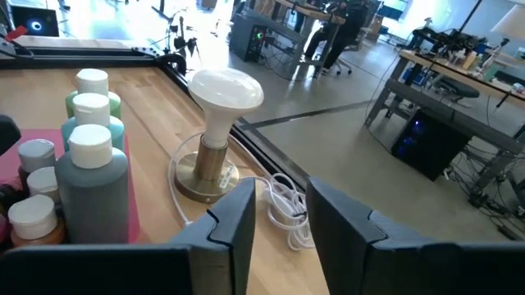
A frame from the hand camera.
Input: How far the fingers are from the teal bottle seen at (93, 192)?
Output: The gap is 15.5 centimeters.
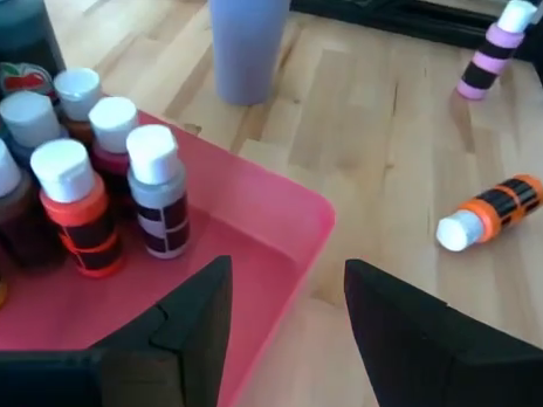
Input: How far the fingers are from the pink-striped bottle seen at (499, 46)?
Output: The gap is 41.0 centimeters.
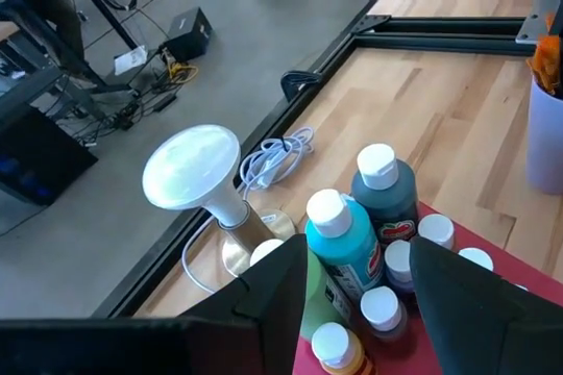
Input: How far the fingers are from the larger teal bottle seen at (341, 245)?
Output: The gap is 12.7 centimeters.
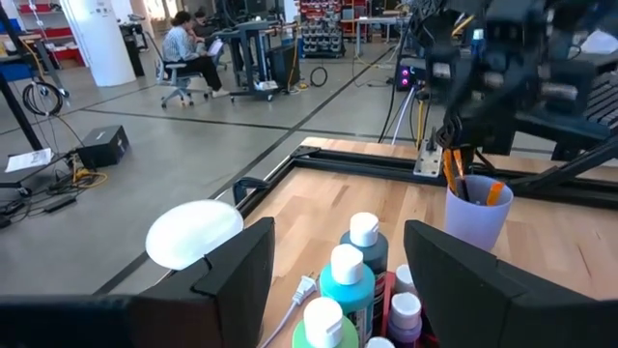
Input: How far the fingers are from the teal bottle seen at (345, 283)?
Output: The gap is 16.9 centimeters.
